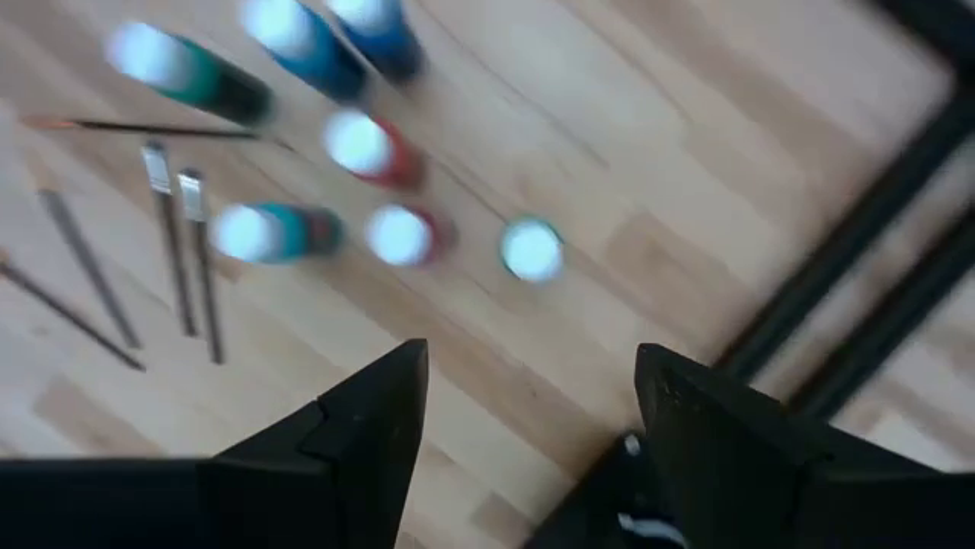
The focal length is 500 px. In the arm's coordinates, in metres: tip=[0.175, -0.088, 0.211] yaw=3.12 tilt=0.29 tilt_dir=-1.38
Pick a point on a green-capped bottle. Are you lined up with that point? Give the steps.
Green-capped bottle: at (532, 249)
Spot straight below the gripper: (527, 279)
Gap right in the image ≈ 0.002 m
Gap up in the image ≈ 0.022 m
Image right, in the arm's axes = (cos(yaw), sin(yaw)) = (cos(3.12), sin(3.12)) = (-1.000, 0.022)
Image up, in the arm's axes = (-sin(yaw), cos(yaw)) = (-0.022, -1.000)
Move = gap right · image right + gap up · image up = 0.002 · (-1.000, 0.022) + 0.022 · (-0.022, -1.000) = (-0.002, -0.022) m
Goal = tip + move = (0.175, -0.088) + (-0.002, -0.022) = (0.173, -0.110) m
Length of the move = √((-0.002)² + (-0.022)²) = 0.022 m
Lined up (within 0.02 m)? 0.022 ≥ 0.02, so no
